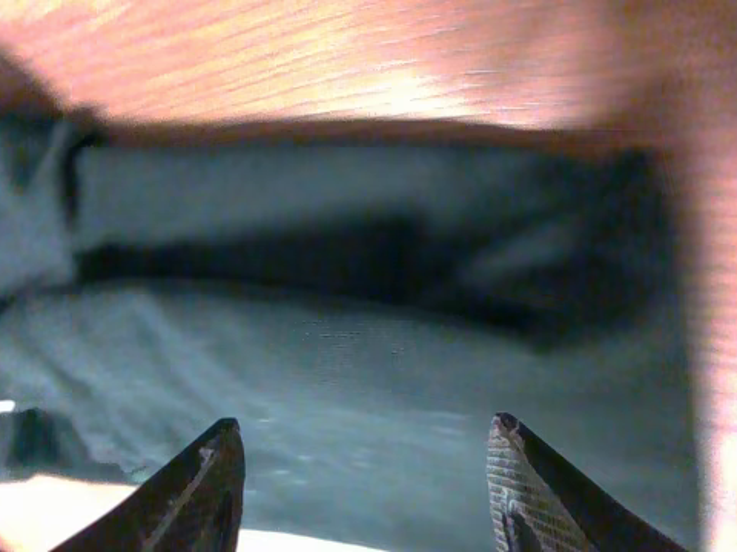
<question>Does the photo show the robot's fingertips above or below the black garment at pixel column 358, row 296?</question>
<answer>In the photo, the robot's fingertips are below the black garment at pixel column 358, row 296.</answer>
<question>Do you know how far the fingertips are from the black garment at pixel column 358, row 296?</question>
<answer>That's about 70 mm.</answer>
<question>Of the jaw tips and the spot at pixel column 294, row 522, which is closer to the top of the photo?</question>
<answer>The jaw tips are nearer the top of the photo than the spot at pixel column 294, row 522.</answer>
